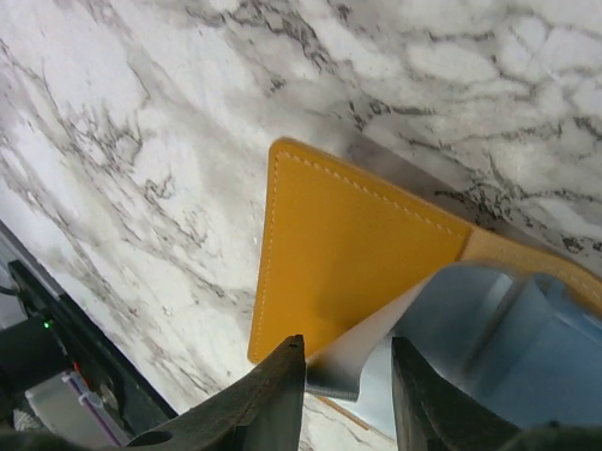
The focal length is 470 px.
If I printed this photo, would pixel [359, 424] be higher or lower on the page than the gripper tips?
lower

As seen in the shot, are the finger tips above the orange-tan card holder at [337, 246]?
no

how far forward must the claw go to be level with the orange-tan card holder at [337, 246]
0.6 in

